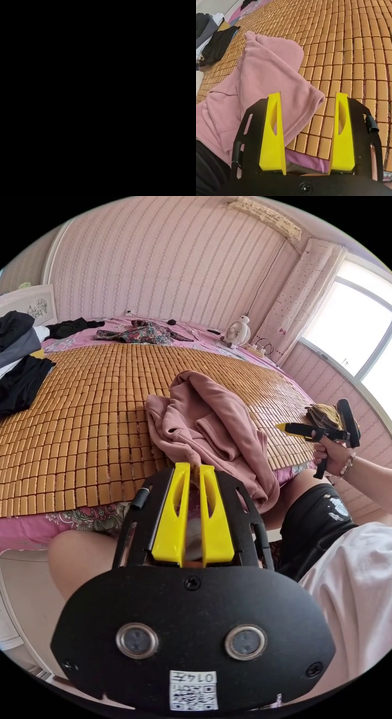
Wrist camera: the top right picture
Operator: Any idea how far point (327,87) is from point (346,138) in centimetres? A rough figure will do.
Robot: approximately 24 centimeters
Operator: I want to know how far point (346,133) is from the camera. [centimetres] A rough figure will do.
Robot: approximately 7 centimeters
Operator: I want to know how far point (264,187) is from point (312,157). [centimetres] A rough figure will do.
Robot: approximately 25 centimeters
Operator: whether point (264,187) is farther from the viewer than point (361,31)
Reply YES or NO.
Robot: NO
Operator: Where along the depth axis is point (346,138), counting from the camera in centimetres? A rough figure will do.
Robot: approximately 7 centimeters
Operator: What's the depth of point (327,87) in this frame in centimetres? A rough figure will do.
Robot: approximately 29 centimeters
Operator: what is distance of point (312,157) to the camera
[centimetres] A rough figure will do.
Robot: approximately 27 centimeters
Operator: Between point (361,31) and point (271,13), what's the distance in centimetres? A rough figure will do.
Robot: approximately 67 centimeters
